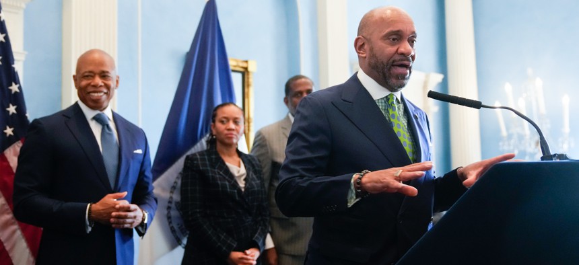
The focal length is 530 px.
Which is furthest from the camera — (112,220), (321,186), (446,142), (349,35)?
(446,142)

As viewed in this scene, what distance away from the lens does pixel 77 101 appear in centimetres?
214

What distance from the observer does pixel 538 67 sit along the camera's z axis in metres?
5.71

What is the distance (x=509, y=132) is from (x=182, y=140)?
399 cm

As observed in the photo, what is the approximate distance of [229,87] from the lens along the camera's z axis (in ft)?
11.2

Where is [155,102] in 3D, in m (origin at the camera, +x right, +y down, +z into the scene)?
(-0.98, -0.22, 3.88)

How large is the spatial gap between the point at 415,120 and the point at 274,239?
1.50 meters

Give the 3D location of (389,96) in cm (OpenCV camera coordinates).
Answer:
(29, -11, 155)

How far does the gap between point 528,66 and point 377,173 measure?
531 cm

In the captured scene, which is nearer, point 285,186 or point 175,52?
point 285,186

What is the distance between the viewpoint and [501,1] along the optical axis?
607 centimetres

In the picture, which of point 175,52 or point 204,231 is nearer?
point 204,231

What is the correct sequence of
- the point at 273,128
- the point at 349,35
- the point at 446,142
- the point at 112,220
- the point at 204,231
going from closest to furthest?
the point at 112,220, the point at 204,231, the point at 273,128, the point at 349,35, the point at 446,142

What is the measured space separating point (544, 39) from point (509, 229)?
5553 mm

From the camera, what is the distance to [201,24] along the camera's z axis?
3.42 m

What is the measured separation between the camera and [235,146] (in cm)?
294

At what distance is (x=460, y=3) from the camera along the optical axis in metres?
6.16

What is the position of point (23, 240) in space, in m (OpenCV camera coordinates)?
(-1.15, 0.47, 2.29)

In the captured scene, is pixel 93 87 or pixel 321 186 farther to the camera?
pixel 93 87

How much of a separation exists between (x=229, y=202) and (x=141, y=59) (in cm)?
161

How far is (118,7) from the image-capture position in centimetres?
353

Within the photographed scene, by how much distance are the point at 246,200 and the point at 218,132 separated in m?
0.45

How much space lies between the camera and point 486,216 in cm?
80
